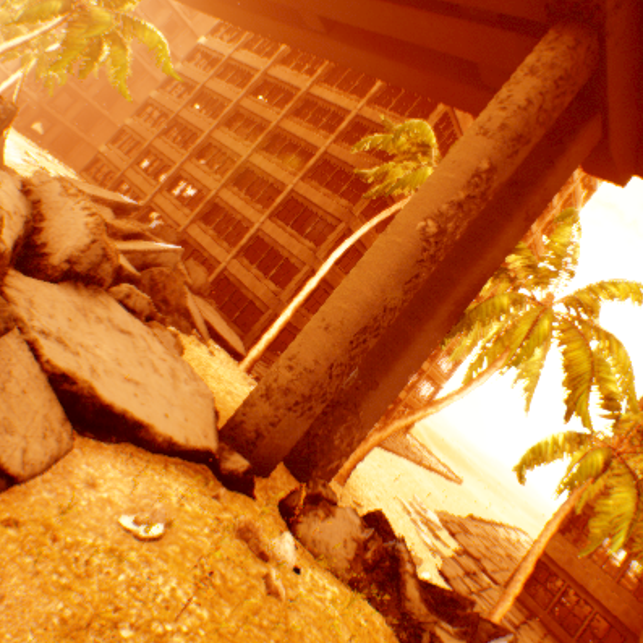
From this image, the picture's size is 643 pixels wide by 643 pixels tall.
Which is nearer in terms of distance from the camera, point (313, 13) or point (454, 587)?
point (454, 587)

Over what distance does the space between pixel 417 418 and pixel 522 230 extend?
259 inches

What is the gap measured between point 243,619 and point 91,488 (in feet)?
8.72

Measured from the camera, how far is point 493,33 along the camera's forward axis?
16481mm

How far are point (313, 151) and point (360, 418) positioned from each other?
20.9 meters

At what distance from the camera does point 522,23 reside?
15690 mm

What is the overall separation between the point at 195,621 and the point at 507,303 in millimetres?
11420

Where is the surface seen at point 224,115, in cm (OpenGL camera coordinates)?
(-672, 1462, -3581)

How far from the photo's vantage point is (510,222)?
46.3ft

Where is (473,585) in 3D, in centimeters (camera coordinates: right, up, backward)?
(615, -1032, -2134)

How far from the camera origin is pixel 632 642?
22.1 meters

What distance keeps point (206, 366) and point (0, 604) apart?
11.9 m

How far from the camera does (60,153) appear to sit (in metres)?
51.4

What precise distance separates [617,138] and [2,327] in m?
16.7

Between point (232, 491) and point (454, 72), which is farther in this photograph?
point (454, 72)

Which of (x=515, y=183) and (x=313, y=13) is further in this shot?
(x=313, y=13)

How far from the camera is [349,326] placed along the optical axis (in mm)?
11889

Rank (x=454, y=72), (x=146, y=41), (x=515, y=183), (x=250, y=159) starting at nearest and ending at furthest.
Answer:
(x=515, y=183) → (x=454, y=72) → (x=146, y=41) → (x=250, y=159)

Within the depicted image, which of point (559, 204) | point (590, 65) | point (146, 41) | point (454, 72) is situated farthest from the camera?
point (559, 204)

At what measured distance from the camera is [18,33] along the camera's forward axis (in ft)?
102

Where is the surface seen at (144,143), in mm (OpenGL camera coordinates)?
(-13358, 13828, -39670)

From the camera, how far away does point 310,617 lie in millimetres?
7978

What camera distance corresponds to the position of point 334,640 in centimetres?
799
